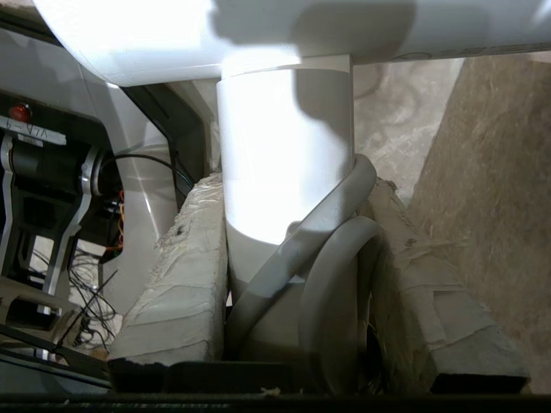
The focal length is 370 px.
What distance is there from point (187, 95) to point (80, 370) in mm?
524

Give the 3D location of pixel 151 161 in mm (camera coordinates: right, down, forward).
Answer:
(-192, -69, 563)

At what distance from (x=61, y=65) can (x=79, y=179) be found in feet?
0.704

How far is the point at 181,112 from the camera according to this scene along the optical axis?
1.985ft

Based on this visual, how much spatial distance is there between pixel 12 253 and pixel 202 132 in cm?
42.5

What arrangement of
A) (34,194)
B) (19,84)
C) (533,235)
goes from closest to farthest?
(533,235), (19,84), (34,194)

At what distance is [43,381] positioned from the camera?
0.958 feet

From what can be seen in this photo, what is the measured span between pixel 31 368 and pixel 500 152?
0.562 metres

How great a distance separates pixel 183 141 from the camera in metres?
0.579

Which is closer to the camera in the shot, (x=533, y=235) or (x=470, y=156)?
(x=533, y=235)

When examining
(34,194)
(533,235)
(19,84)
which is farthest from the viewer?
(34,194)

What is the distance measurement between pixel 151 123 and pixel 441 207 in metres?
0.503

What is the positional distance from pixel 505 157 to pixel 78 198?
2.194 feet

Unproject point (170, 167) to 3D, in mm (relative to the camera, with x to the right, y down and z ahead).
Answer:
(-166, -61, 573)

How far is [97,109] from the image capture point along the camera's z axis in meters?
0.512

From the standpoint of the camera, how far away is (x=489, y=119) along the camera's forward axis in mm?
518

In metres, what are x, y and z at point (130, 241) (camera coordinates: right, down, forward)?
(-0.255, 0.061, 0.637)

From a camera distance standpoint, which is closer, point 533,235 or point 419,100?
point 533,235

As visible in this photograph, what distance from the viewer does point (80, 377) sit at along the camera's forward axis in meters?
0.299

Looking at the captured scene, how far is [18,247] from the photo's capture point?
2.233 ft

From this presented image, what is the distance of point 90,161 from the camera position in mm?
592

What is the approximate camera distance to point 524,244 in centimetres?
40.9
